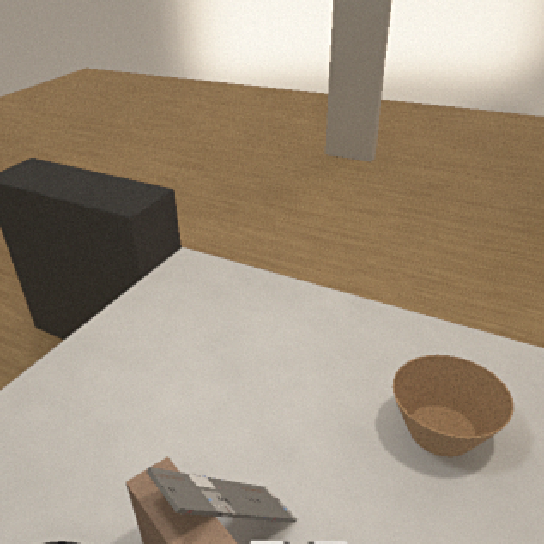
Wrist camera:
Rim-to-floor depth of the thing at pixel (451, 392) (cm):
7.2 cm
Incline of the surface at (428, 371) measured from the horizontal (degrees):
68°
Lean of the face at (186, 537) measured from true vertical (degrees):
90°
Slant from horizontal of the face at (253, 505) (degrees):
48°
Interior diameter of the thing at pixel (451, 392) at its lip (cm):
14.8 cm
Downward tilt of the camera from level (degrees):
33°
